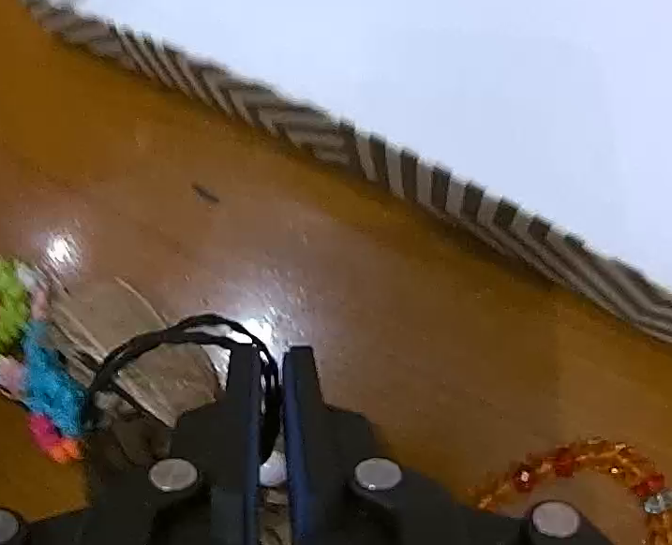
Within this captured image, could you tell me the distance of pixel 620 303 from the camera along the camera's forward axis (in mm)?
157

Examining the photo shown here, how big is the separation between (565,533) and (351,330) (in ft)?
0.372

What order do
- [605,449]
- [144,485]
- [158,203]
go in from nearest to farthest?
[144,485] < [605,449] < [158,203]

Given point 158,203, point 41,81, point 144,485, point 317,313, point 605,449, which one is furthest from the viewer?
point 41,81

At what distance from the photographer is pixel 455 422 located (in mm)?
165

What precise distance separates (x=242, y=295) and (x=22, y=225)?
0.327 ft

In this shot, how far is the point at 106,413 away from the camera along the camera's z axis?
149 millimetres

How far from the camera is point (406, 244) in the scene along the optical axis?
186 mm

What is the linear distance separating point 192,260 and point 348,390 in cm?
6.9

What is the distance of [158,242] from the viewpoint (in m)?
0.195

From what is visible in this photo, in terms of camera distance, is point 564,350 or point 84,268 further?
point 84,268

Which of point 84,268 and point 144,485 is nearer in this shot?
point 144,485

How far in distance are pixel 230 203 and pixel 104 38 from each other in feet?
0.293

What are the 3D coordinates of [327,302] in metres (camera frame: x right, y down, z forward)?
(-0.003, 0.010, 0.182)

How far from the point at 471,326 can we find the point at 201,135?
0.397 feet

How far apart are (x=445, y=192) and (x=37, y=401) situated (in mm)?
145

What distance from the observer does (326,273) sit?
0.185 metres

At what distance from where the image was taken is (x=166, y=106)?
217 millimetres

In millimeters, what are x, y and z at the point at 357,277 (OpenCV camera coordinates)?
(7, 2, 184)

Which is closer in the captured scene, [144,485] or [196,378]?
[144,485]

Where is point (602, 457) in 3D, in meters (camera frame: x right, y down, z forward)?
(0.080, 0.056, 0.152)

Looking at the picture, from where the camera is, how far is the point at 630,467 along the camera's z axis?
0.149 m

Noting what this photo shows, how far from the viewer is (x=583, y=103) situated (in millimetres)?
194
